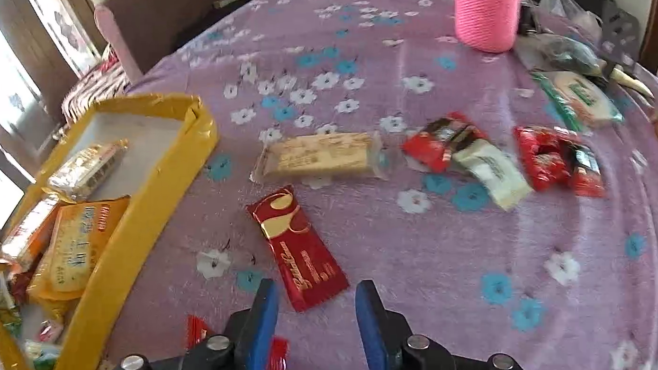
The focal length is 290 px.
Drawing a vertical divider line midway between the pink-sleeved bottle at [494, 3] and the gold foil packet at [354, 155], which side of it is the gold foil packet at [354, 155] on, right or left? left
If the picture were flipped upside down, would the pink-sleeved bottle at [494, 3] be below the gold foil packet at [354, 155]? yes
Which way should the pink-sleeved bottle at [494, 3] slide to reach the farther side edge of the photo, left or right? left
